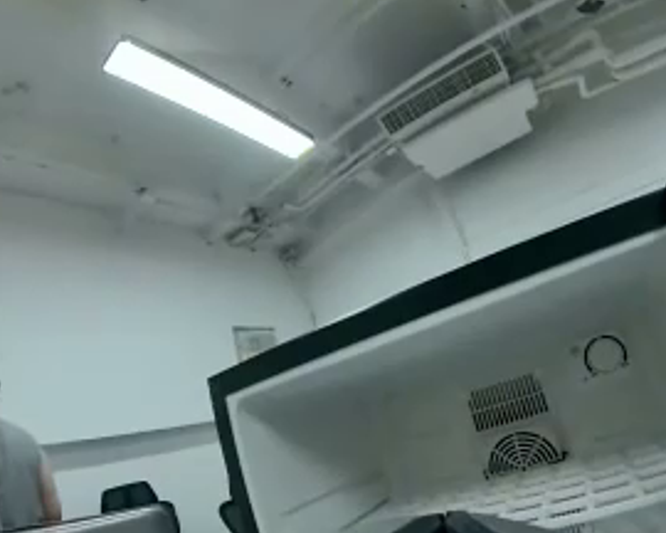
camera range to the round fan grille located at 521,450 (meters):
0.3
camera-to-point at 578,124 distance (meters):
2.3
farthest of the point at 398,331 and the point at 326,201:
point at 326,201
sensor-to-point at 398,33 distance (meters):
2.4
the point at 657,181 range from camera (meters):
1.9
